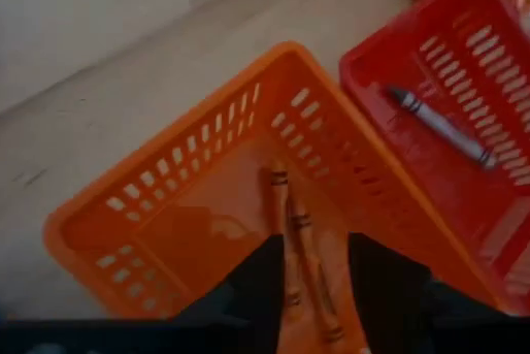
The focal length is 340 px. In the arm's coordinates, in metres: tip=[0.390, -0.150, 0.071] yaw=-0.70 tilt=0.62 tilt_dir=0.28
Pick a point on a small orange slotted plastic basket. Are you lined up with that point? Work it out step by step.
Small orange slotted plastic basket: at (160, 227)
Where the gripper would land if lowered straight down: (258, 245)
Gap right in the image ≈ -0.050 m
Gap up in the image ≈ 0.009 m
Image right, in the arm's axes = (cos(yaw), sin(yaw)) = (cos(-0.70), sin(-0.70)) = (0.765, -0.644)
Image up, in the arm's axes = (-sin(yaw), cos(yaw)) = (0.644, 0.765)
Move = gap right × image right + gap up × image up = -0.050 × (0.765, -0.644) + 0.009 × (0.644, 0.765) = (-0.032, 0.039) m
New position = tip + move = (0.390, -0.150) + (-0.032, 0.039) = (0.358, -0.111) m
Length of the move = √((-0.032)² + 0.039²) = 0.050 m
Lined up (within 0.02 m)? 0.050 ≥ 0.02, so no
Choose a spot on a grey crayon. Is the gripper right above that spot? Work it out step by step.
Grey crayon: at (467, 145)
Where the gripper would land if lowered straight down: (258, 245)
Gap right in the image ≈ 0.134 m
Gap up in the image ≈ 0.063 m
Image right, in the arm's axes = (cos(yaw), sin(yaw)) = (cos(-0.70), sin(-0.70)) = (0.765, -0.644)
Image up, in the arm's axes = (-sin(yaw), cos(yaw)) = (0.644, 0.765)
Move = gap right × image right + gap up × image up = 0.134 × (0.765, -0.644) + 0.063 × (0.644, 0.765) = (0.143, -0.038) m
New position = tip + move = (0.390, -0.150) + (0.143, -0.038) = (0.533, -0.188) m
Length of the move = √(0.143² + (-0.038)²) = 0.148 m
Lined up (within 0.02 m)? 0.148 ≥ 0.02, so no
